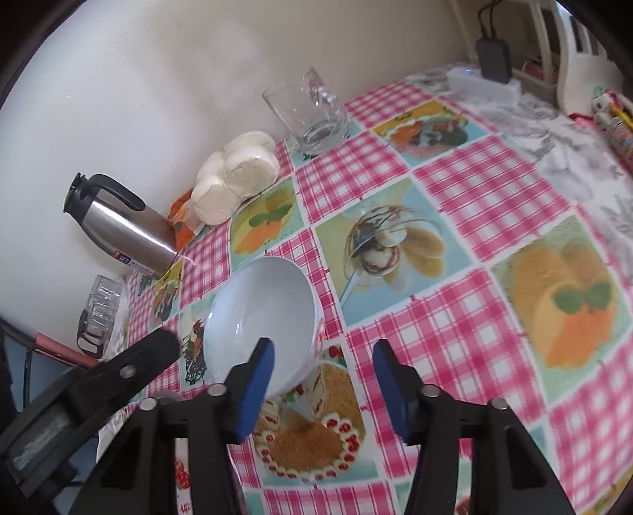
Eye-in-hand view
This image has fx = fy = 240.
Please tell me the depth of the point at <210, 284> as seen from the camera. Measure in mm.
313 millimeters
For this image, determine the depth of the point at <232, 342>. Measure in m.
0.20 meters
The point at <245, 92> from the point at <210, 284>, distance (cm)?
35 centimeters
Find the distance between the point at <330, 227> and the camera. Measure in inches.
10 inches
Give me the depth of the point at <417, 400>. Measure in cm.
7 centimeters
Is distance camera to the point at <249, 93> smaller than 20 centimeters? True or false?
false
